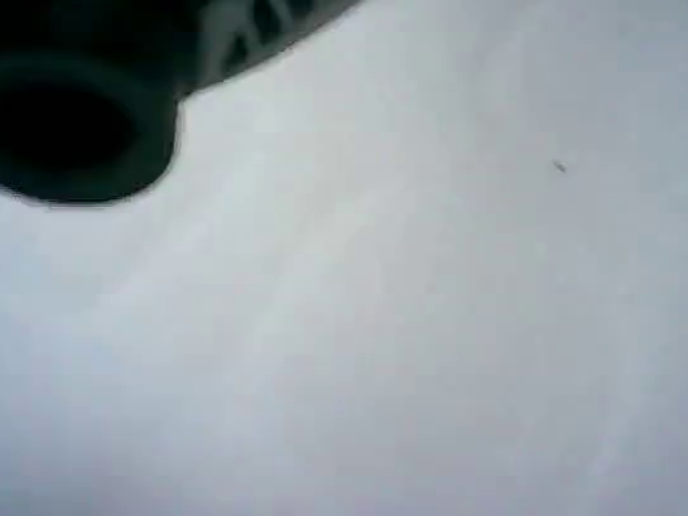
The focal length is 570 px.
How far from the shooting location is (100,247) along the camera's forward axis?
0.208 m

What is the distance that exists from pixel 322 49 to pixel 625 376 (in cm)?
17.1

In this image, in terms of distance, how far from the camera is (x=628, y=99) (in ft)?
0.635

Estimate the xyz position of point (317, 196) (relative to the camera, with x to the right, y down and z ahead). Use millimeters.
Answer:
(-9, -22, 203)

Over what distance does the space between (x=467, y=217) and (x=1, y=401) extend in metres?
0.198

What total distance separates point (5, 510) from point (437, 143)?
0.242 meters

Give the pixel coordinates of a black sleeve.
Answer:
(56, 129)

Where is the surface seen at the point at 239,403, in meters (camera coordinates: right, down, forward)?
(-0.043, 0.059, 0.234)

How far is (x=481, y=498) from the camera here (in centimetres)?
25.4

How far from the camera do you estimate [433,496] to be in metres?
0.253

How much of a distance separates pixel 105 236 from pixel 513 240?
14.8 centimetres

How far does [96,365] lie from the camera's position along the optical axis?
0.226m

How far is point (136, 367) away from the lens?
0.226 metres

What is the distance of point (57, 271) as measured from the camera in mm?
211

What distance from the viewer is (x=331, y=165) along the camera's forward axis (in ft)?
0.653
